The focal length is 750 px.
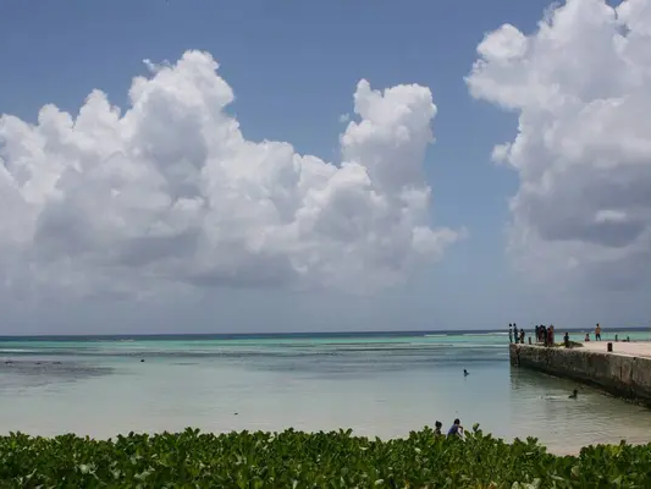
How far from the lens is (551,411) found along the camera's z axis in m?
33.6

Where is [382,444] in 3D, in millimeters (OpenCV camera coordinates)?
(946, 3290, 12386)

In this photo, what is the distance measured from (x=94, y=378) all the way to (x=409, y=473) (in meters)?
52.1

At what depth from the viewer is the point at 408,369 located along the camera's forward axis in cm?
6572

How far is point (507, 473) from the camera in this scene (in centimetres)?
1015

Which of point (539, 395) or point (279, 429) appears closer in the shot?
point (279, 429)

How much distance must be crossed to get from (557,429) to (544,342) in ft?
122

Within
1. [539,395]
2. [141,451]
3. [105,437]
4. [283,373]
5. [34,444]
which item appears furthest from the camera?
[283,373]

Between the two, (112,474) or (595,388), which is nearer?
(112,474)

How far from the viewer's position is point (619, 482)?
8400 millimetres

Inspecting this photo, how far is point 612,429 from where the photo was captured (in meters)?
27.3

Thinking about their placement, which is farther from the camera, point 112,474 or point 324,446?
point 324,446

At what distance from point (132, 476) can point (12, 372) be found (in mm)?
64637

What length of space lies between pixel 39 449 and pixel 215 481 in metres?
5.36

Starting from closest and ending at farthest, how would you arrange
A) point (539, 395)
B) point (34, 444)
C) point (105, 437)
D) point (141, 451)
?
point (141, 451) → point (34, 444) → point (105, 437) → point (539, 395)

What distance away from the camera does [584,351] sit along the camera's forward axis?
150ft

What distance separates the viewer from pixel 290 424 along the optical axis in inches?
1182

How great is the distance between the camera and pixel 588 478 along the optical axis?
8887mm

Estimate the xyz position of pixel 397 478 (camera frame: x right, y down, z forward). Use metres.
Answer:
(0.90, 2.91, 9.36)

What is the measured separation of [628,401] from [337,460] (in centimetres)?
2818

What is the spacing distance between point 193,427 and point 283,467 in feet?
66.2

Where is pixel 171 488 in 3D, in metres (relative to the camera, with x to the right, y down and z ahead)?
(-1.75, 2.77, 8.59)

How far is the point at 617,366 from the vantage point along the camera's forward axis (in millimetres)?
38265
